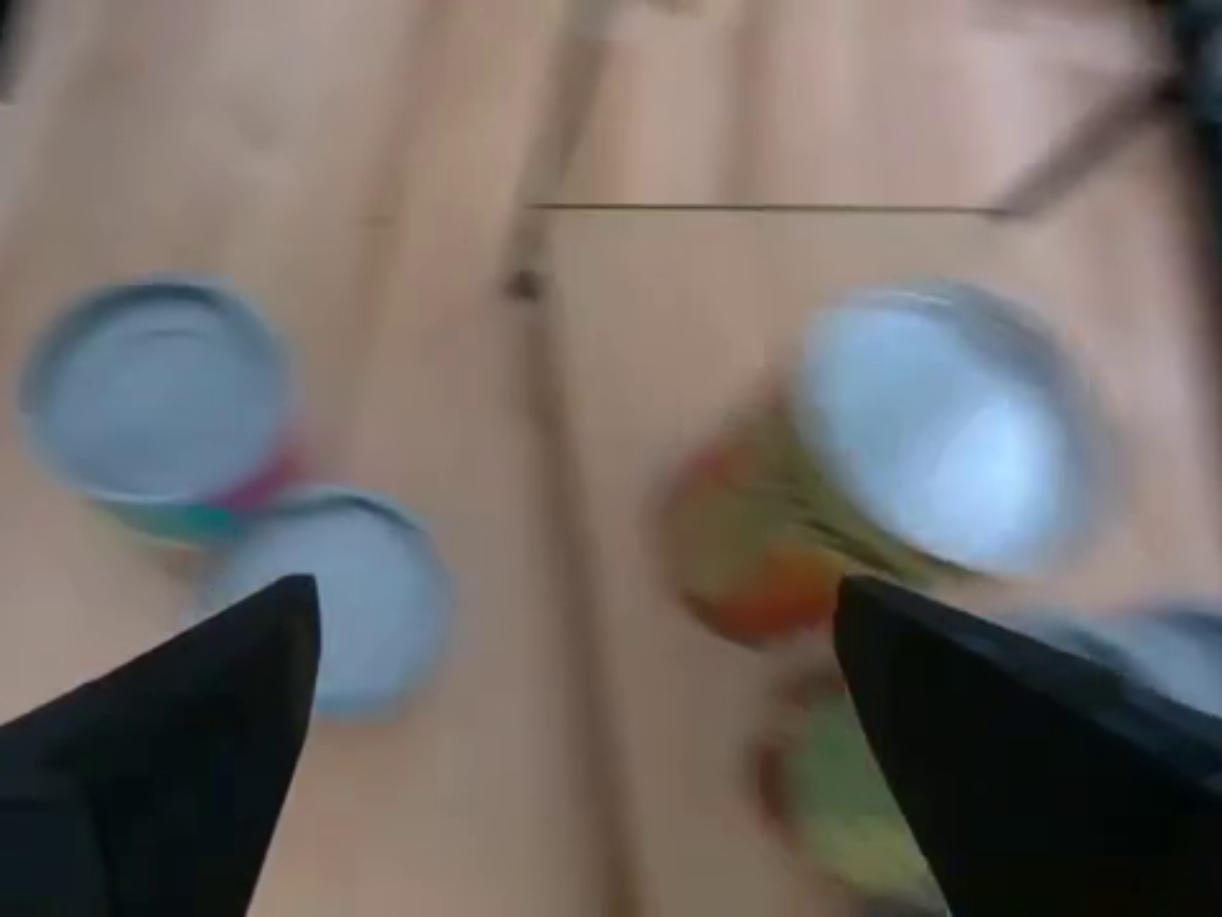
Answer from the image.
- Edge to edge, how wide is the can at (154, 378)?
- The width of the can at (154, 378) is 6.8 cm.
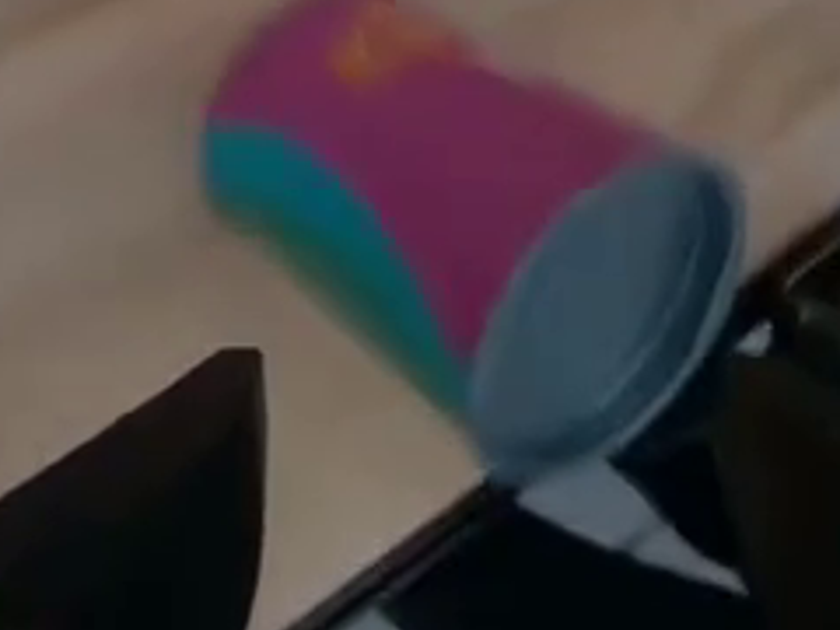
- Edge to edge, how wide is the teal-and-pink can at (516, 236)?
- The width of the teal-and-pink can at (516, 236) is 5.4 cm.
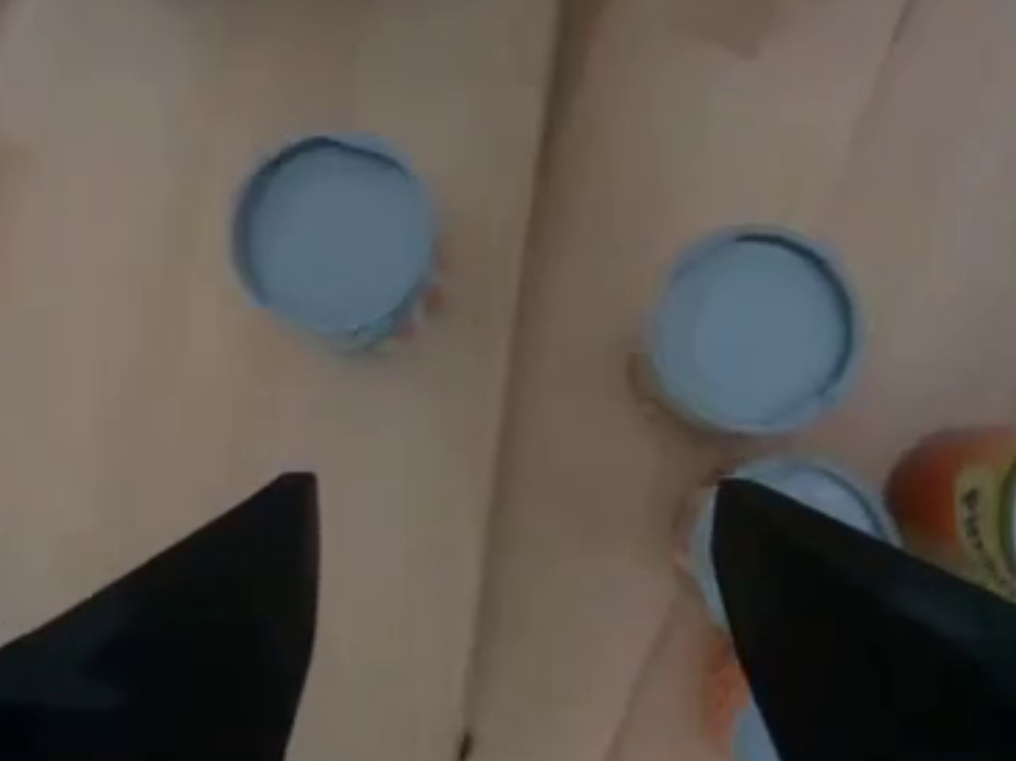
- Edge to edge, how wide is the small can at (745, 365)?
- The width of the small can at (745, 365) is 6.3 cm.
